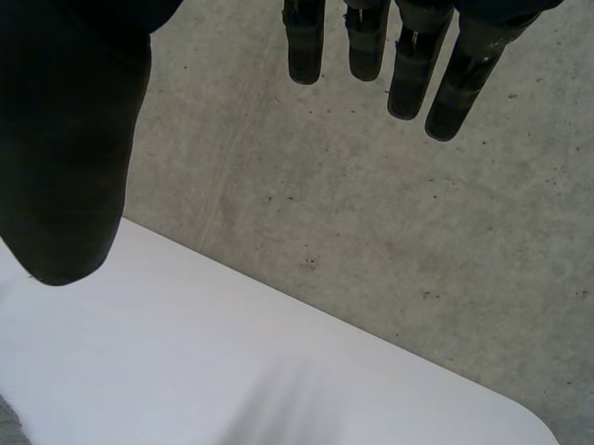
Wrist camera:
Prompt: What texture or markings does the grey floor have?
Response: Mottled with small dark specks

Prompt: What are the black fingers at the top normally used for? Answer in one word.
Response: Grasping

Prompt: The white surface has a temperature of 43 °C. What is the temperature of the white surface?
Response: The white surface is at 43 °C.

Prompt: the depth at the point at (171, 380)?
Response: That's 40.7 cm.

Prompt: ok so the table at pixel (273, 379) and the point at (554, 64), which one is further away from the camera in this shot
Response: My answer is the point at (554, 64).

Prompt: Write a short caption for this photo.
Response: A black robot hand reaches over a white surface beside a grey floor.

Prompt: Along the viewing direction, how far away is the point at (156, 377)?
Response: I'd estimate 40.3 cm.

